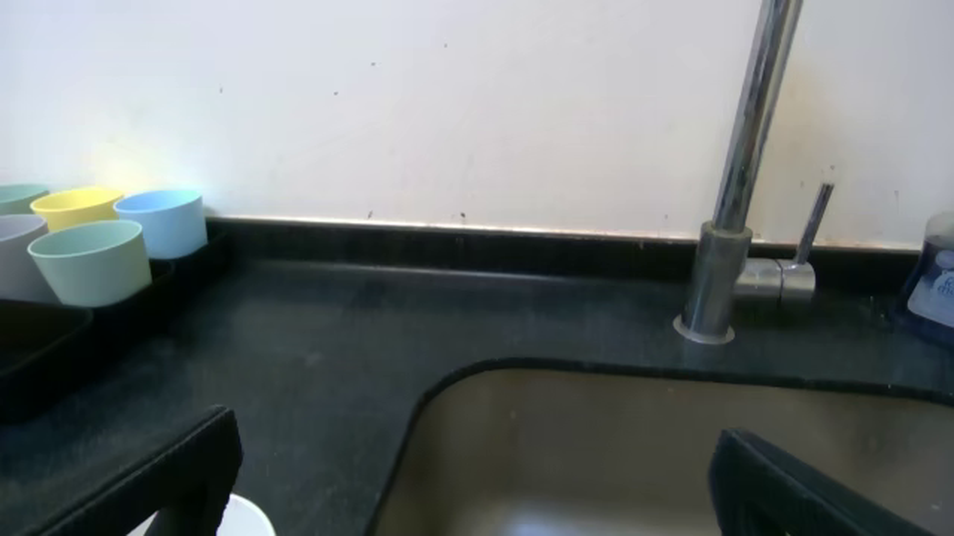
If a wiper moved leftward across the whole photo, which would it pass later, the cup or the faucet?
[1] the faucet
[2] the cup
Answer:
2
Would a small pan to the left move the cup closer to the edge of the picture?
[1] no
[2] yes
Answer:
1
